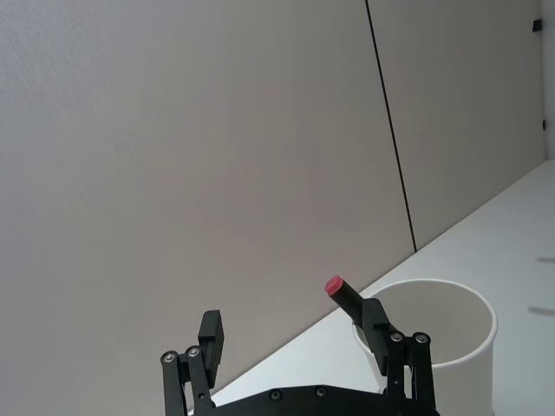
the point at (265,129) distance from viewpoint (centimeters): 36.0
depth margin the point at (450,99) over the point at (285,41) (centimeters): 14.7
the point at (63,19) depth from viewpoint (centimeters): 26.2
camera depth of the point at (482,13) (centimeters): 52.5
